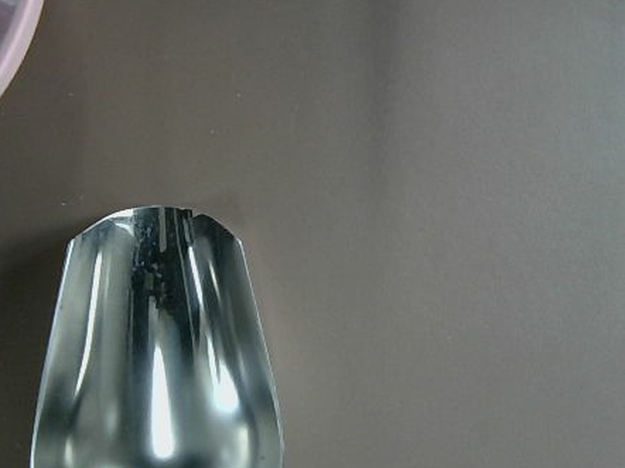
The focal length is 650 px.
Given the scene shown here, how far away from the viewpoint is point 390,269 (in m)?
0.306

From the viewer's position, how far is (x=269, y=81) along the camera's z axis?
0.943 ft

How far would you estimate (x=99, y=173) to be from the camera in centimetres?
27.9

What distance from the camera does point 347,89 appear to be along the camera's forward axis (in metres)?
0.294

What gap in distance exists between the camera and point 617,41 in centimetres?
31.3

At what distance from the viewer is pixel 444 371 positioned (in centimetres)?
31.6

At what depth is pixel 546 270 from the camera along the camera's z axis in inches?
12.55

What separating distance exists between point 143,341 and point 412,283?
125mm

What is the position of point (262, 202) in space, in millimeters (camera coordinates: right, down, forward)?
(-23, -14, 293)

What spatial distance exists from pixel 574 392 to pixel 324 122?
180 mm

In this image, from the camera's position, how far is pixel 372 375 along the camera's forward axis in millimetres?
310

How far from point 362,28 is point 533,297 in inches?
5.91

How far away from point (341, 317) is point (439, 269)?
2.01 inches

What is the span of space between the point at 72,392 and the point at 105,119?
114 millimetres

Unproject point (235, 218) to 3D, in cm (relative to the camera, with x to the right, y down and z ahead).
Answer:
(-3.5, -0.7, 29.2)

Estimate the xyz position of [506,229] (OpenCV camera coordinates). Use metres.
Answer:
(0.091, -0.002, 0.313)

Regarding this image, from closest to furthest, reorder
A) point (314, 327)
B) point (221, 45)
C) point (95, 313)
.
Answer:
point (95, 313) < point (221, 45) < point (314, 327)

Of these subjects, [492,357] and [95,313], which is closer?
[95,313]

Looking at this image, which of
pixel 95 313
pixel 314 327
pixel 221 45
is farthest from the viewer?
pixel 314 327

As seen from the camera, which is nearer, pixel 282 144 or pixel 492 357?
pixel 282 144

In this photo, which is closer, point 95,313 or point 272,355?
point 95,313

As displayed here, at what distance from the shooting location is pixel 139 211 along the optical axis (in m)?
0.277

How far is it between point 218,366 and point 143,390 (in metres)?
0.032
